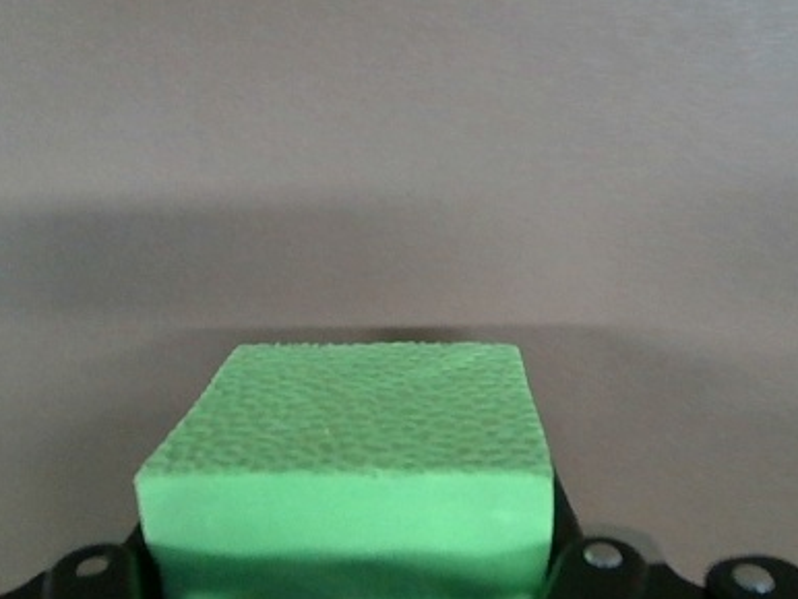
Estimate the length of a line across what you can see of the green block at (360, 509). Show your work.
Physical size ≈ 6.0 cm
Edge pixels: (141, 509), (553, 509)
Apparent size = 553 − 141 = 412 px
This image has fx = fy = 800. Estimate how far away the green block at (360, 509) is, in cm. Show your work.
Depth = focal length × physical size / apparent size = 800 × 6.0 / 412 = 11.7 cm
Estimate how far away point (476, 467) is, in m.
0.115
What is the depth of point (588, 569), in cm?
11.0
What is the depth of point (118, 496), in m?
0.230
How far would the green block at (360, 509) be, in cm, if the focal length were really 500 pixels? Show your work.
Depth = focal length × physical size / apparent size = 500 × 6.0 / 412 = 7.3 cm
